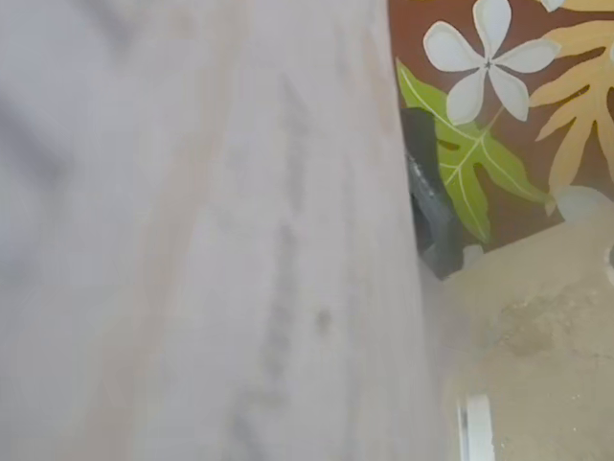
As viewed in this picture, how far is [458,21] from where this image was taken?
666 mm

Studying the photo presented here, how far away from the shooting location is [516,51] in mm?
674

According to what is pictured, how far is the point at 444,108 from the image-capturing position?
0.711m

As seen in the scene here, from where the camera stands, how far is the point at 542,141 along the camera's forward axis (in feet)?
2.351

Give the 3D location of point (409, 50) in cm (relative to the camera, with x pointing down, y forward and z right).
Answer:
(-18.5, 68.6, 11.6)

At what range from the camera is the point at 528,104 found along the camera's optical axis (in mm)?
698

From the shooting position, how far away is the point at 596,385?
0.492 meters

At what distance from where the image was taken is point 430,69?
692 mm

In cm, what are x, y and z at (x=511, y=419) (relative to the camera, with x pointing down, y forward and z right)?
(13.9, 51.0, 16.7)

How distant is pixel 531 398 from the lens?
20.30 inches

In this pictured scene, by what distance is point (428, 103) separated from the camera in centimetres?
70.9
